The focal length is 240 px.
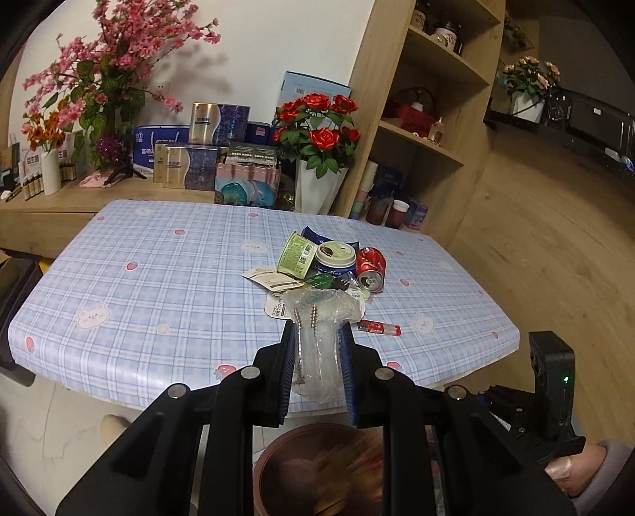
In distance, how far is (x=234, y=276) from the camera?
1.461 feet

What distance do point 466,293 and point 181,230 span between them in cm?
80.6

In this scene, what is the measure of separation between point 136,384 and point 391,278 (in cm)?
56.7

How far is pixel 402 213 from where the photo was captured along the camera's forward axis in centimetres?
90.4

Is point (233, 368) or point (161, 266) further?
point (161, 266)

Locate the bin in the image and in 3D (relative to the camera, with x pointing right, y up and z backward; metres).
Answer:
(270, 457), at (-0.078, -0.332, -0.318)

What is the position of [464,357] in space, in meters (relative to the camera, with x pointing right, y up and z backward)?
(0.307, -0.194, -0.409)

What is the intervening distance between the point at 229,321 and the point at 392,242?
59.1 centimetres

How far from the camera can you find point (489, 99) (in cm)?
60.1

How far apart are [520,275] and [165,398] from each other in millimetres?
966

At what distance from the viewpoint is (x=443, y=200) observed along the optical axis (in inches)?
35.39

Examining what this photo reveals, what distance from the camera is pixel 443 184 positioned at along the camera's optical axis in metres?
0.90

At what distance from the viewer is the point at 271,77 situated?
0.79 metres

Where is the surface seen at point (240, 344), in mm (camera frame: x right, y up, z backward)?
(-109, -117, -329)

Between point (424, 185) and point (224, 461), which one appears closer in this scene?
point (224, 461)

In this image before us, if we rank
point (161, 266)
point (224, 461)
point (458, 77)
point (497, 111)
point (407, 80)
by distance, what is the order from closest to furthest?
1. point (224, 461)
2. point (161, 266)
3. point (497, 111)
4. point (458, 77)
5. point (407, 80)

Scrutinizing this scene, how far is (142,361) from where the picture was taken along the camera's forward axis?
249 millimetres

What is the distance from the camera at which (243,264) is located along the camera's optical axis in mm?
482
